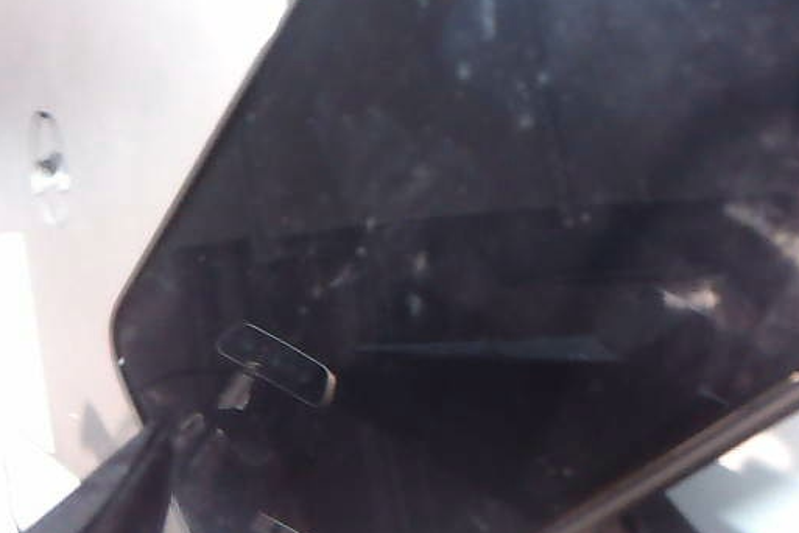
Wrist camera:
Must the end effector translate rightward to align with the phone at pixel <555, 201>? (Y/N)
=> Y.
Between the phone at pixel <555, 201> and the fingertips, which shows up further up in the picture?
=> The phone at pixel <555, 201>.
